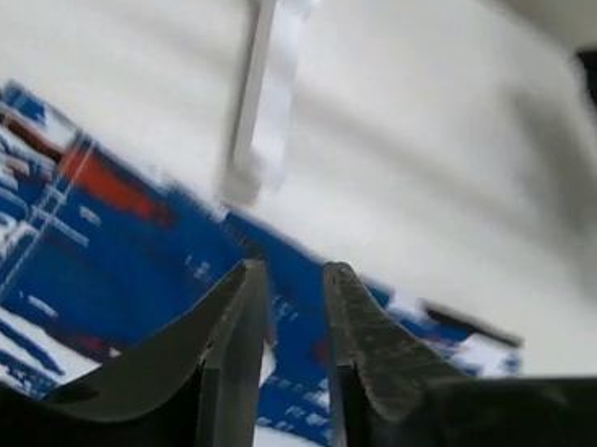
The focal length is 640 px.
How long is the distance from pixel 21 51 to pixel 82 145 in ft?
0.239

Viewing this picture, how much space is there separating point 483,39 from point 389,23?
152 mm

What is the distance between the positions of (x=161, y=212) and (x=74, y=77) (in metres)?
0.100

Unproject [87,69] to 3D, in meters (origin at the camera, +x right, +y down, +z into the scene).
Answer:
(-0.128, -0.093, 0.384)

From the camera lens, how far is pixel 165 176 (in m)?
0.388

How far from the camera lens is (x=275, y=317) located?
1.274 feet

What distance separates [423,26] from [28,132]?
0.417 m

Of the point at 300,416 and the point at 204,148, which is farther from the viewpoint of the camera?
the point at 204,148

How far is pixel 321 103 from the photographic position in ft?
1.634

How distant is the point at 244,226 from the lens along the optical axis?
409 millimetres

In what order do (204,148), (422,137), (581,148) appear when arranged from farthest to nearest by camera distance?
(581,148)
(422,137)
(204,148)

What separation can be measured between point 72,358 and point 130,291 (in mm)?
43

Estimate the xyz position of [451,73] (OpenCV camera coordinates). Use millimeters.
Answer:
(151, -148, 620)

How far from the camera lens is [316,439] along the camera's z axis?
36.5 centimetres

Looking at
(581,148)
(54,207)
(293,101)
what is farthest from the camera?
(581,148)

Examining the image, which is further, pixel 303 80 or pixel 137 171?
pixel 303 80

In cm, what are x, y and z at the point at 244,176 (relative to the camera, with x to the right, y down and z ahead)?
(-3.6, -3.2, 42.9)

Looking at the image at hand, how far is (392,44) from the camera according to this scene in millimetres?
577

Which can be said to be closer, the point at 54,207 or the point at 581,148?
the point at 54,207

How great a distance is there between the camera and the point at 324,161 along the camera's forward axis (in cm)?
48.1

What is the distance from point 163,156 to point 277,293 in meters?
0.111

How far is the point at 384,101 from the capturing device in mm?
545

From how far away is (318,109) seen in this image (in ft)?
1.619
